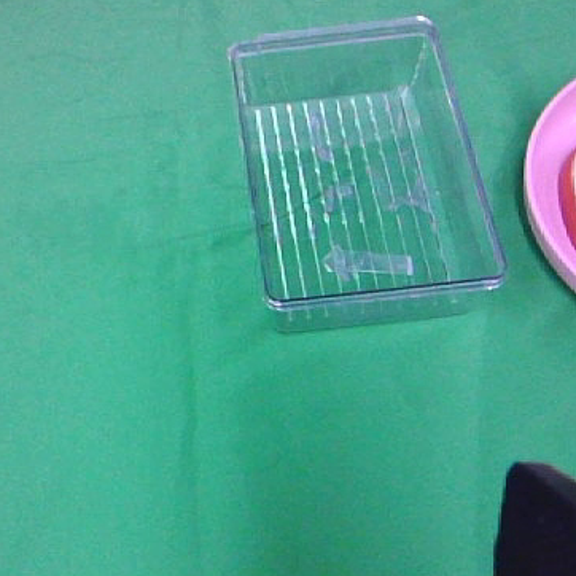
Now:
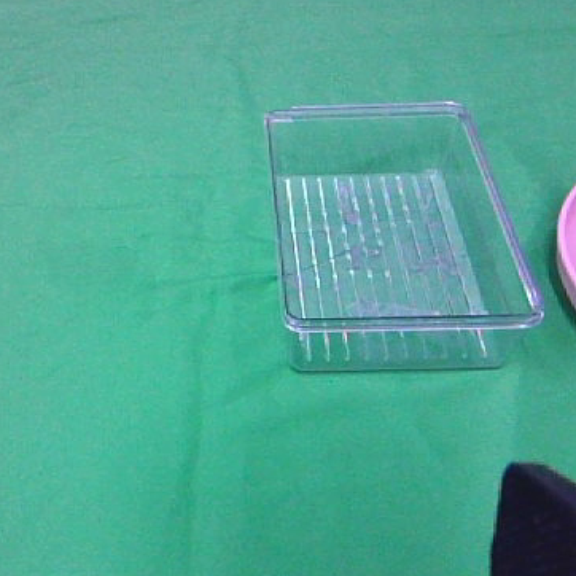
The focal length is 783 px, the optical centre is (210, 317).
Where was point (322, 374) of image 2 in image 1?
[304, 334]
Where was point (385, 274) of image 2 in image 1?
[359, 217]
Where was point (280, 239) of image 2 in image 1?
[256, 204]
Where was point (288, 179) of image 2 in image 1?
[258, 109]
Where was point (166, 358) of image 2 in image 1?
[156, 328]
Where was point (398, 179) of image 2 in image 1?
[368, 100]
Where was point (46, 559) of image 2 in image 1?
[72, 536]
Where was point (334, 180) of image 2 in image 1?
[305, 107]
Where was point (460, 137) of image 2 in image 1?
[431, 61]
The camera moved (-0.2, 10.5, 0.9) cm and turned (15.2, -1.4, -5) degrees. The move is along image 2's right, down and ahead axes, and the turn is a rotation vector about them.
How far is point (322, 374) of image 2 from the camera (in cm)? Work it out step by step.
In image 1: (304, 334)
Lens distortion: small
With the camera's turn undone = (304, 334) rotated by (-15.2, 1.4, 5) degrees = (317, 558)
Parallax in y = 558 - 374 = 184 px
Pixels from centre = 558 - 317 = 241 px
Depth = (focal length × move down - pixels from centre × move ahead) / parallax = (783 × 10.5 - 241 × 0.9) / 184 = (8221.5 - 216.9) / 184 = 8004.6 / 184 = 43.5 cm
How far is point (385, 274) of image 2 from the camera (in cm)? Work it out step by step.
In image 1: (359, 217)
Lens distortion: small
With the camera's turn undone = (359, 217) rotated by (-15.2, 1.4, 5) degrees = (379, 440)
Parallax in y = 440 - 274 = 166 px
Pixels from centre = 440 - 317 = 123 px
Depth = (focal length × move down - pixels from centre × move ahead) / parallax = (783 × 10.5 - 123 × 0.9) / 166 = (8221.5 - 110.7) / 166 = 8110.8 / 166 = 48.9 cm
